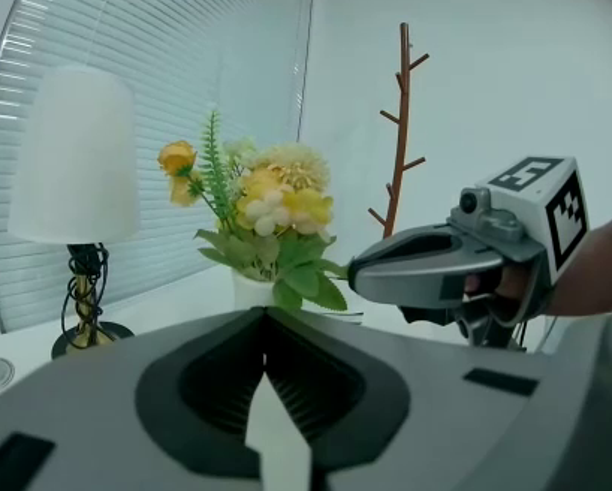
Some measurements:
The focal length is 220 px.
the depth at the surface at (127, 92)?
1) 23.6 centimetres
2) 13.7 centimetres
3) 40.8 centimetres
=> 2)
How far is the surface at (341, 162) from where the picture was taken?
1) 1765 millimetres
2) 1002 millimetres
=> 2)
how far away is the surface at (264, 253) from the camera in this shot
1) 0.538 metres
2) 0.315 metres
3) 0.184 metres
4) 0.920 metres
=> 3)
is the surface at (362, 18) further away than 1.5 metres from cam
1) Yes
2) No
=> 2)
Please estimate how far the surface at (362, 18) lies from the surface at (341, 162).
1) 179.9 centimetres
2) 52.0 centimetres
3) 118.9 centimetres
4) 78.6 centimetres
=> 4)
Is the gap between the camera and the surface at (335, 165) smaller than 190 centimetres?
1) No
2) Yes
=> 2)
